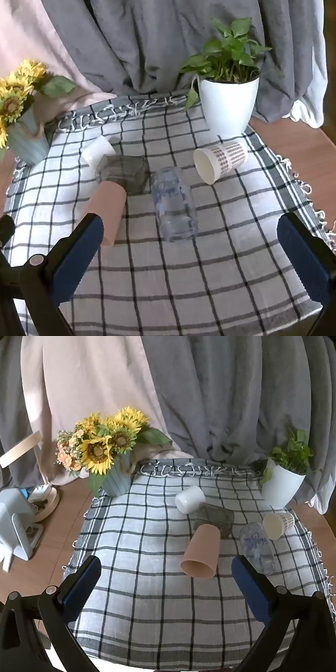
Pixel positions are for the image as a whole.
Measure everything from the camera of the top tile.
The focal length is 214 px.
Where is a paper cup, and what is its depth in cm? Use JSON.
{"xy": [220, 160], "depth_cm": 39.1}
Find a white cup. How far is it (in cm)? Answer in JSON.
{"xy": [97, 151], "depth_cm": 43.6}
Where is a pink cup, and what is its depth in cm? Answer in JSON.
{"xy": [108, 210], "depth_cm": 33.2}
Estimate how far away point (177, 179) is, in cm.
35.6
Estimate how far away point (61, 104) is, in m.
0.562
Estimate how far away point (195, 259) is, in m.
0.319
